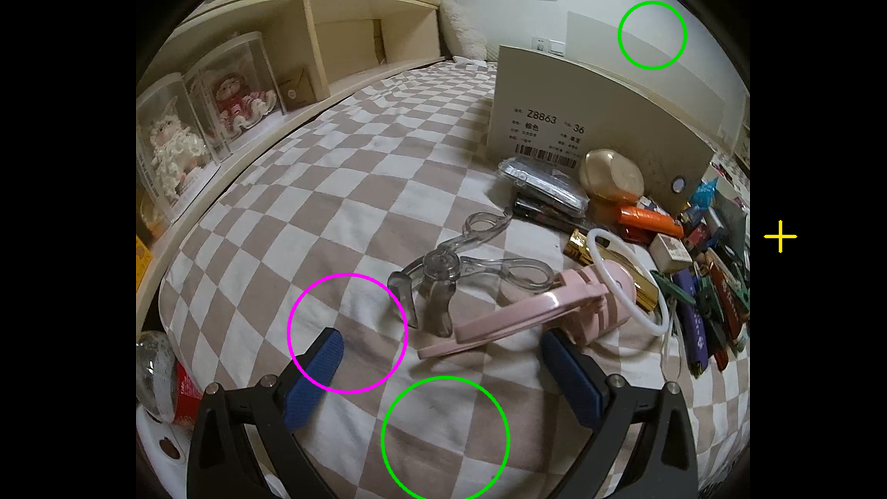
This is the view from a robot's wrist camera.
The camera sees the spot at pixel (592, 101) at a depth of 0.132 metres.
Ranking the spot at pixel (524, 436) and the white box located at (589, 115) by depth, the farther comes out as the white box located at (589, 115).
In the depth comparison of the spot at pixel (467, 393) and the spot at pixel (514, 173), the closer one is the spot at pixel (467, 393).
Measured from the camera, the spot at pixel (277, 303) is 0.113 metres away.
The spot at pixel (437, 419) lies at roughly 0.081 metres from the camera.
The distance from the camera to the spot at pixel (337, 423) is 0.078 metres.
